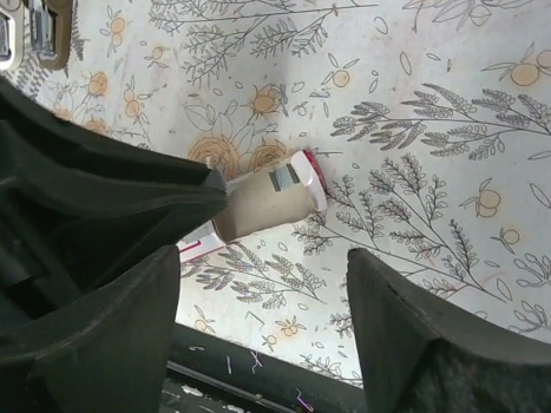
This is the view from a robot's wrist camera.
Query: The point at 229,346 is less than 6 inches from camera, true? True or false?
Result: False
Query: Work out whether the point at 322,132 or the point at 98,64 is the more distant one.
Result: The point at 98,64 is the more distant one.
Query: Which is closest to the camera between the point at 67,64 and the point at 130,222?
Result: The nearer one is the point at 130,222.
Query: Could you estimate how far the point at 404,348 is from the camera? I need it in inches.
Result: 3.6 inches, roughly.
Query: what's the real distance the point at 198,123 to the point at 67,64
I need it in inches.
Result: It's about 5.2 inches.
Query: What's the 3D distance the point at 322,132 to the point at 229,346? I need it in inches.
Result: I'd say 6.2 inches.
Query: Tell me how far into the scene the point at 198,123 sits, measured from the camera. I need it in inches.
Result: Roughly 11.7 inches.
